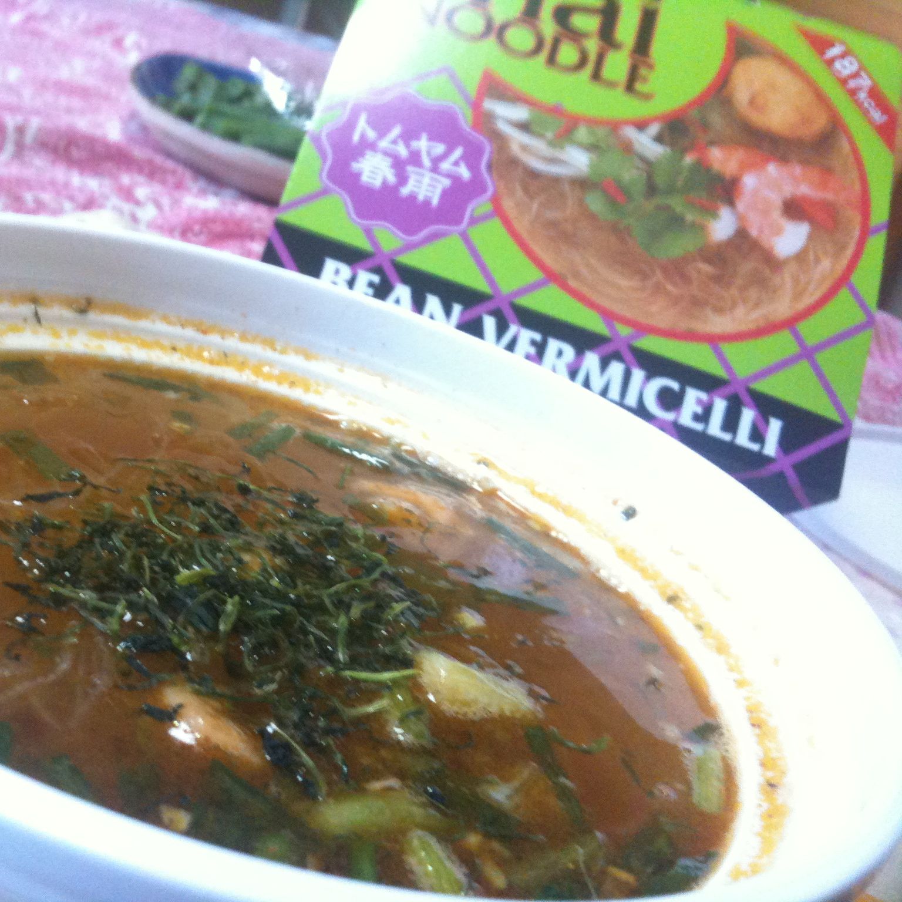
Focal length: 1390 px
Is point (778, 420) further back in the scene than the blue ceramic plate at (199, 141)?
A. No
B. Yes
A. No
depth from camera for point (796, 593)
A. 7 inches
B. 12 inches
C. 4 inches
B. 12 inches
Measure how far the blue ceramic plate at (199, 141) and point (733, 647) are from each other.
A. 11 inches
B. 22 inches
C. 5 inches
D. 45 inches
A. 11 inches
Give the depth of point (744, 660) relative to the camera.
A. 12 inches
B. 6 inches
A. 12 inches
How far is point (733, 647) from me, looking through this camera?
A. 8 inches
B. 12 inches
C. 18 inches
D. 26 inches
B. 12 inches
